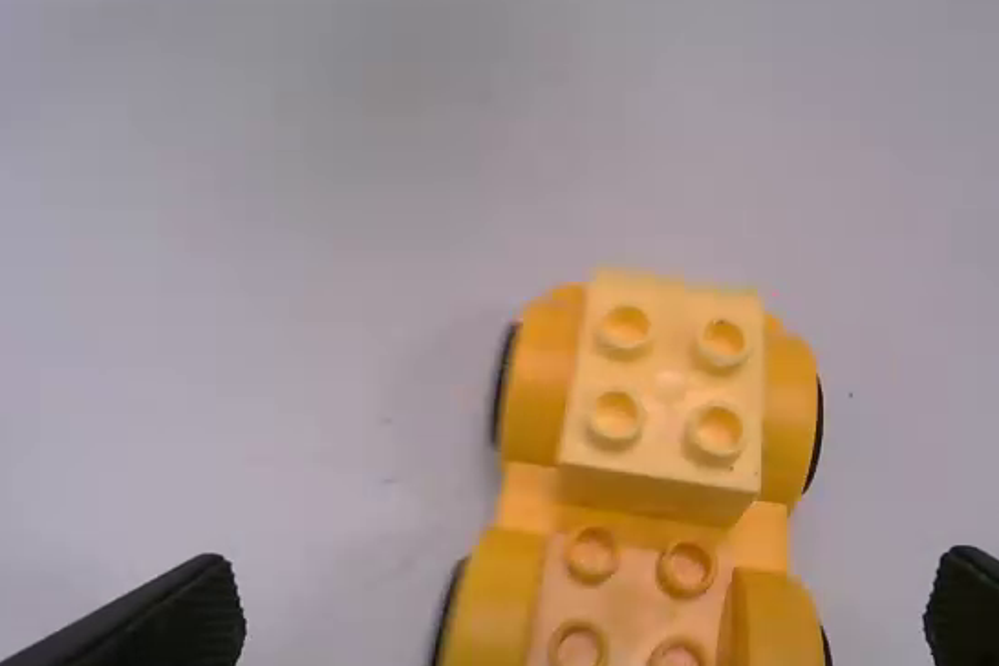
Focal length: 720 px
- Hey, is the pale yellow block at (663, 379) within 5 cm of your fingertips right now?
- yes
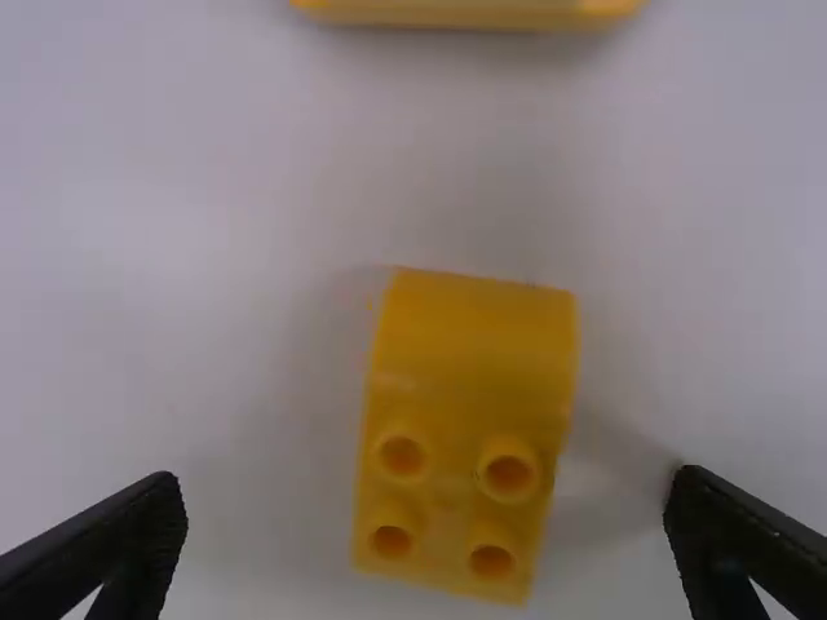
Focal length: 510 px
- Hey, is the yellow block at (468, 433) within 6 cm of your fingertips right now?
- yes
